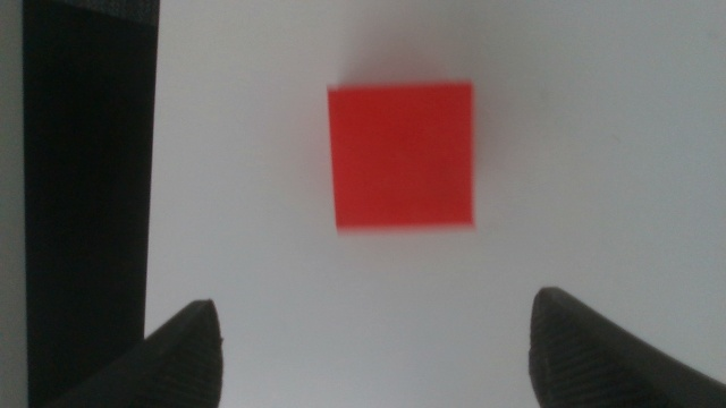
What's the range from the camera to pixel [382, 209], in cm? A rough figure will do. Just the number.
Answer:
17
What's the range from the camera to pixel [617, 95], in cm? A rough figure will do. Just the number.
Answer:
22
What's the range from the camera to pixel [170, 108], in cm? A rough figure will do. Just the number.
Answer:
22
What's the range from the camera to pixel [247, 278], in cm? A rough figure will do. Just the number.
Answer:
24
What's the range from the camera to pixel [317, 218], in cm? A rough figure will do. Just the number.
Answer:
23
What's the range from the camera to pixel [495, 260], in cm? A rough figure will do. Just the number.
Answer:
23
